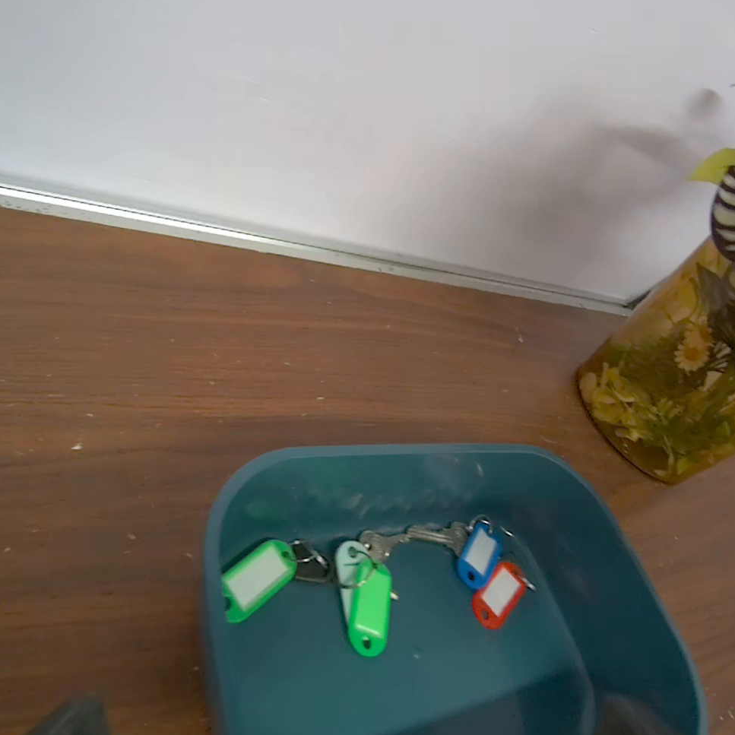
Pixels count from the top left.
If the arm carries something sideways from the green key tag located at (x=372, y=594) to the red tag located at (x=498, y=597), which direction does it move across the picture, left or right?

Right

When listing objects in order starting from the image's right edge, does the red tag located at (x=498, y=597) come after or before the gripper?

Before

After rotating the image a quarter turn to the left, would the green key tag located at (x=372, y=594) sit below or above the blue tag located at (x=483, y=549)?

Below

